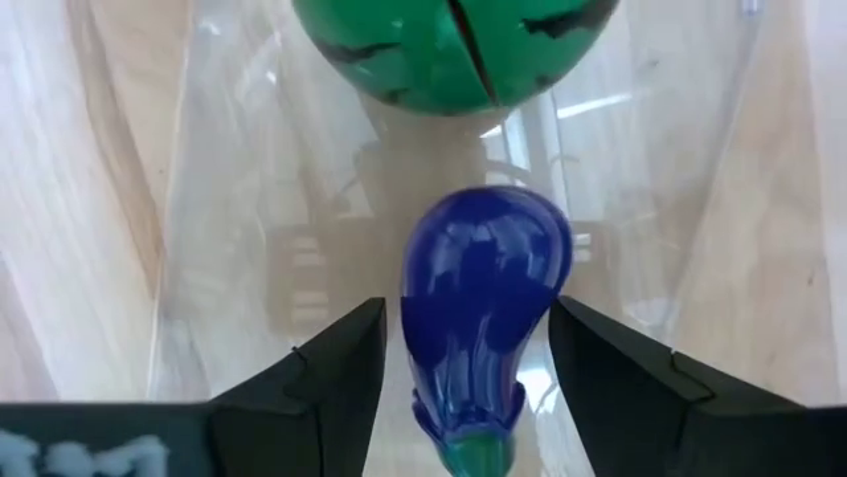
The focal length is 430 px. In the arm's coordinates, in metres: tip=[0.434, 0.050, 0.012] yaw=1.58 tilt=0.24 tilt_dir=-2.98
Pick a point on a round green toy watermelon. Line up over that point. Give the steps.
Round green toy watermelon: at (447, 57)
Going straight down, the gripper lands at: (466, 313)
Gap right in the picture ≈ -0.006 m
Gap up in the picture ≈ 0.053 m
Picture right, in the arm's axes = (cos(yaw), sin(yaw)) = (cos(1.58), sin(1.58)) = (-0.009, 1.000)
Picture up, in the arm's axes = (-sin(yaw), cos(yaw)) = (-1.000, -0.009)
Move = gap right * picture right + gap up * picture up = -0.006 * (-0.009, 1.000) + 0.053 * (-1.000, -0.009) = (-0.053, -0.006) m
Goal = tip + move = (0.434, 0.050) + (-0.053, -0.006) = (0.381, 0.044) m
Length of the move = sqrt((-0.053)^2 + (-0.006)^2) = 0.053 m
Already lined up (within 0.02 m)? 0.053 >= 0.02, so no
